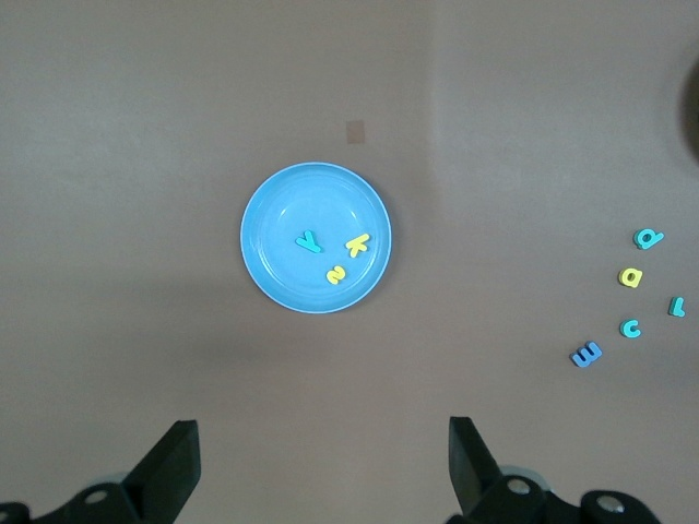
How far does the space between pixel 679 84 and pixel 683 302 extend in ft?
0.944

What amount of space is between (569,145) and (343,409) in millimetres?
475

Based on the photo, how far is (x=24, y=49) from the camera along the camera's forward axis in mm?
554

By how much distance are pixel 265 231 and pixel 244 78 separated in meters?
0.203

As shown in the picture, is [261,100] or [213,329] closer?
[261,100]

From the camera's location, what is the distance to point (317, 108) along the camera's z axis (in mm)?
555

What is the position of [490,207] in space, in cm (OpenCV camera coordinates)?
(18.5, -7.9, 56.7)

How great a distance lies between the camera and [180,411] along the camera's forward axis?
0.613 m

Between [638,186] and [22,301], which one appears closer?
[638,186]

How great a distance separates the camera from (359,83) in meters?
0.550

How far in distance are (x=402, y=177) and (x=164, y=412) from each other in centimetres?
47.8

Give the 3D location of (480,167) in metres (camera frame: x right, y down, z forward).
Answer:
(0.168, -0.132, 0.560)

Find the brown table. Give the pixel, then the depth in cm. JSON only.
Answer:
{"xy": [131, 131], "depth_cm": 56.4}

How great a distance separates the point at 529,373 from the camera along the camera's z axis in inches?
23.39

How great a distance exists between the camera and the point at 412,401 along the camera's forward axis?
603mm

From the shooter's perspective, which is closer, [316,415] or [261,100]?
[261,100]

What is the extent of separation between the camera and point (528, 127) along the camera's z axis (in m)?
0.552

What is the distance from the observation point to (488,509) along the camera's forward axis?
0.097 m
